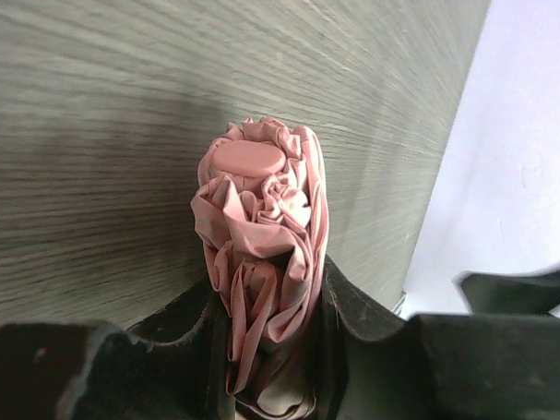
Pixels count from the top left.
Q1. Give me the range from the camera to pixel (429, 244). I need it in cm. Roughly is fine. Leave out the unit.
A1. 72

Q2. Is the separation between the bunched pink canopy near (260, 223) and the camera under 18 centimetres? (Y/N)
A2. Y

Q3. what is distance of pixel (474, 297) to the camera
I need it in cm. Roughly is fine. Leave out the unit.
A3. 24

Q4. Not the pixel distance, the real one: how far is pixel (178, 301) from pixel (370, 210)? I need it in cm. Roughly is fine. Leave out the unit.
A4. 29

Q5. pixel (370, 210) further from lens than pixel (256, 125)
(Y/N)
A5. Y

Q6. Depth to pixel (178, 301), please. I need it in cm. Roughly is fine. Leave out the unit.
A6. 9

